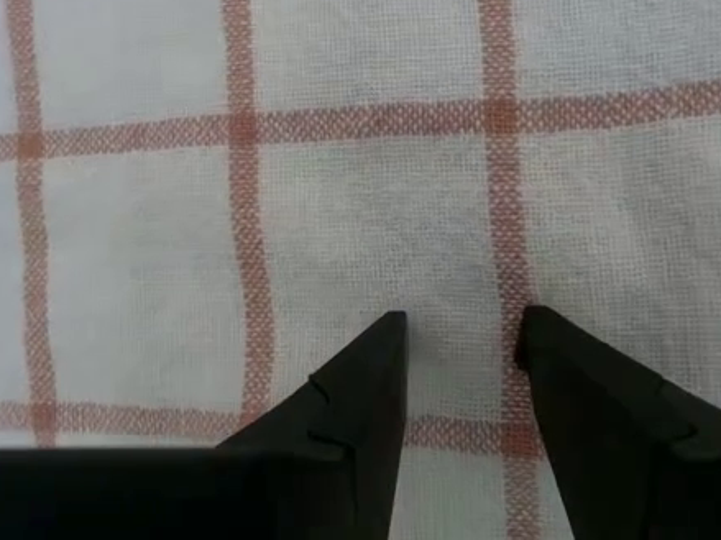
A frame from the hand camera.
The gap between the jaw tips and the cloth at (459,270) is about 15 millimeters.
